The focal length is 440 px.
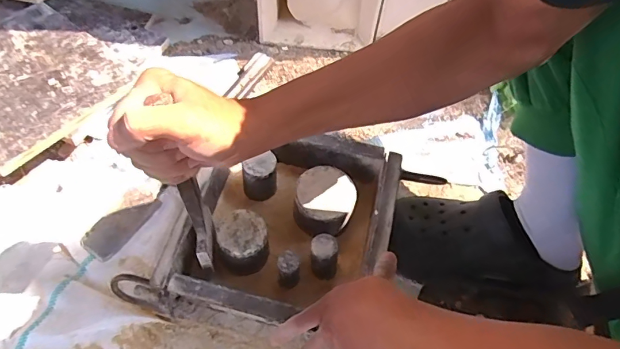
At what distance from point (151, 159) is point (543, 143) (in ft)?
1.36

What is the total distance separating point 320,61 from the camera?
777 millimetres

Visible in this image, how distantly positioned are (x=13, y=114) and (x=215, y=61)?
0.31m

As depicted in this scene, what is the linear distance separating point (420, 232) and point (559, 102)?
214 millimetres

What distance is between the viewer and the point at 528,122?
1.594 ft

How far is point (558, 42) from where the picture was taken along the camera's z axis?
1.161 feet

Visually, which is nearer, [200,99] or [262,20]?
[200,99]

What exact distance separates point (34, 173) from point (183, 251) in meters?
0.32

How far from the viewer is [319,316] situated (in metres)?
0.43

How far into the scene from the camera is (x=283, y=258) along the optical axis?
18.67 inches

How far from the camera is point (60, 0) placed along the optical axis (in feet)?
2.42

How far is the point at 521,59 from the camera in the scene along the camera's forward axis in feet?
1.19

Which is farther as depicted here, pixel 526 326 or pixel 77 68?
pixel 77 68

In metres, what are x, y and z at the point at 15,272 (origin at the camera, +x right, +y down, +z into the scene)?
(-0.366, 0.121, 0.540)

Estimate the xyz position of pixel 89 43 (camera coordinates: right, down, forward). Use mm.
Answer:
(-349, -207, 689)

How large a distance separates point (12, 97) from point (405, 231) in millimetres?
568

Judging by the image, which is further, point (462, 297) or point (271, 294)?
point (462, 297)

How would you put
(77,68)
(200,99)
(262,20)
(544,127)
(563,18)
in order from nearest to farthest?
(200,99) → (563,18) → (544,127) → (77,68) → (262,20)

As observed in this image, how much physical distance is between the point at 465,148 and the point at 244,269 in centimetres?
41.0

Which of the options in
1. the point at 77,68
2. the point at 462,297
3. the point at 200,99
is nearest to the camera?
the point at 200,99

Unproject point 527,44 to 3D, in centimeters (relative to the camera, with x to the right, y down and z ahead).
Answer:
(17.6, -10.5, 35.2)

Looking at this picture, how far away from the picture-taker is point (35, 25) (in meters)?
0.69

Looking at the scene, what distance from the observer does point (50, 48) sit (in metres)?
0.67
